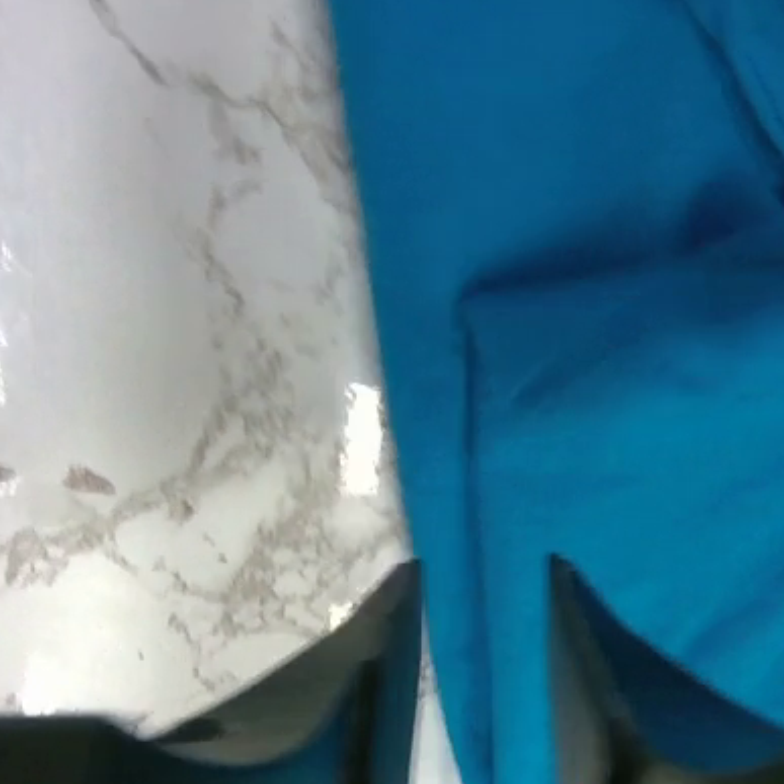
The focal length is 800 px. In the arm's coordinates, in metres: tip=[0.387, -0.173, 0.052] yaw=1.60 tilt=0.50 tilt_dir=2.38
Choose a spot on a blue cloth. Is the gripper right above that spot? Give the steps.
Blue cloth: at (750, 270)
Going straight down, the gripper lands at: (425, 486)
Error right in the picture ≈ 0.074 m
Error up in the picture ≈ 0.043 m
Picture right, in the arm's axes = (cos(yaw), sin(yaw)) = (cos(1.60), sin(1.60)) = (-0.029, 1.000)
Picture up, in the arm's axes = (-sin(yaw), cos(yaw)) = (-1.000, -0.029)
Move = error right · picture right + error up · picture up = 0.074 · (-0.029, 1.000) + 0.043 · (-1.000, -0.029) = (-0.045, 0.073) m
New position = tip + move = (0.387, -0.173) + (-0.045, 0.073) = (0.342, -0.100) m
Distance to move = √((-0.045)² + 0.073²) = 0.086 m
Lined up (within 0.02 m)? 0.086 ≥ 0.02, so no
